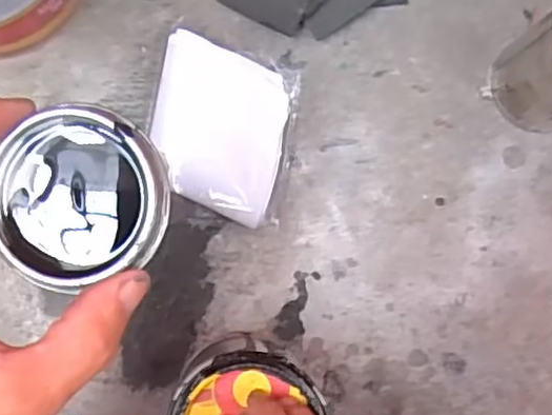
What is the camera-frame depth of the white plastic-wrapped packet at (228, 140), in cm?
50.6
